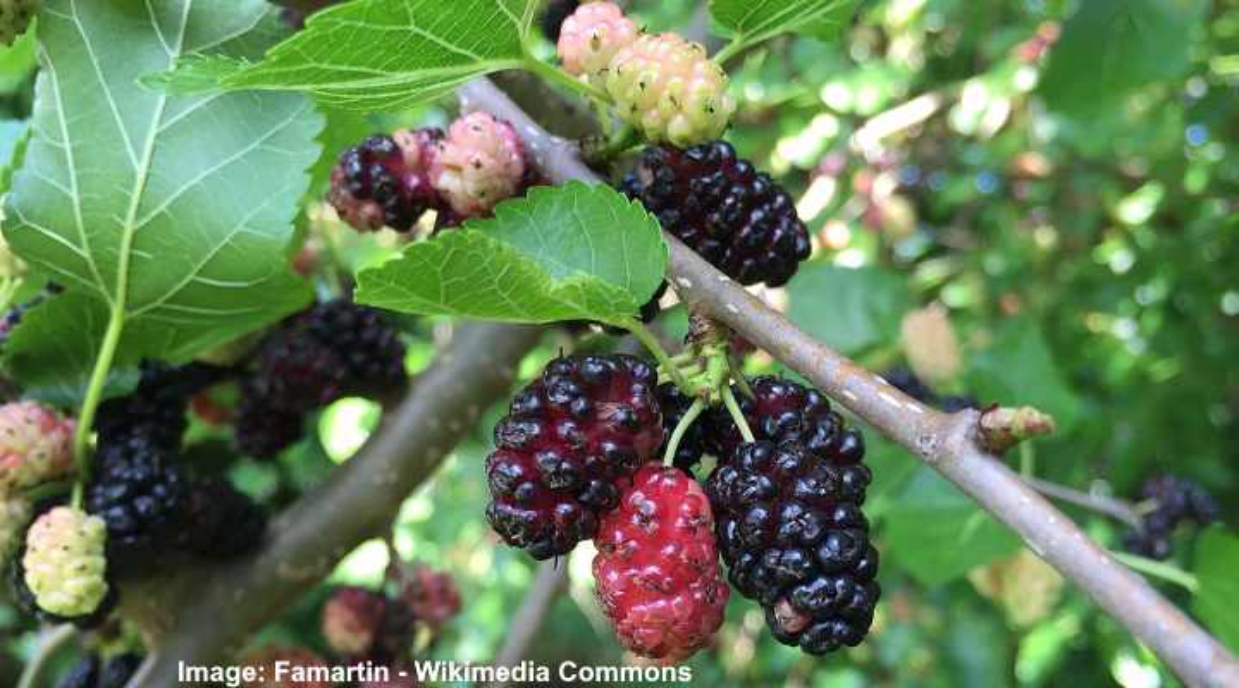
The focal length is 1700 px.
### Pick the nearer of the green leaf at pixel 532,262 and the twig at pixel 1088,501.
green leaf

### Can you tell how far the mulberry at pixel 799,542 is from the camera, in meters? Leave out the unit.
0.17

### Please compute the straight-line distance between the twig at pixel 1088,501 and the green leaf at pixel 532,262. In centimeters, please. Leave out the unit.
15

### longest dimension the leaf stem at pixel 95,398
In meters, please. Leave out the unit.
0.03

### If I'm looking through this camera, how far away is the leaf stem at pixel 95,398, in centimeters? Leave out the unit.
22

